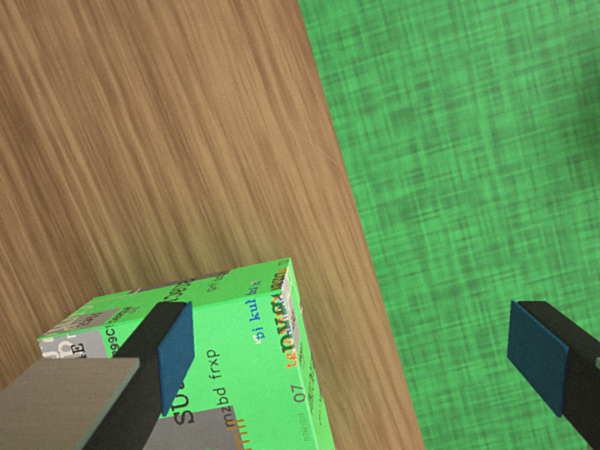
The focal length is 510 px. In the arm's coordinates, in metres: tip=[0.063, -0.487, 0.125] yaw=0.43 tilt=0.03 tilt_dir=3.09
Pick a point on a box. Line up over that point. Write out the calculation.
Box: pixel (232, 365)
Going straight down, the gripper lands at: (341, 256)
Error right in the picture ~ -0.036 m
Error up in the picture ~ -0.025 m
Picture right, in the arm's axes = (cos(yaw), sin(yaw)) = (cos(0.43), sin(0.43)) = (0.909, 0.417)
Picture up, in the arm's axes = (-sin(yaw), cos(yaw)) = (-0.417, 0.909)
Move = error right * picture right + error up * picture up = -0.036 * (0.909, 0.417) + (-0.025) * (-0.417, 0.909) = (-0.022, -0.038) m
Goal = tip + move = (0.063, -0.487) + (-0.022, -0.038) = (0.041, -0.525) m
Length of the move = sqrt((-0.022)**2 + (-0.038)**2) = 0.044 m
Lined up already (within 0.02 m)? 0.044 >= 0.02, so no
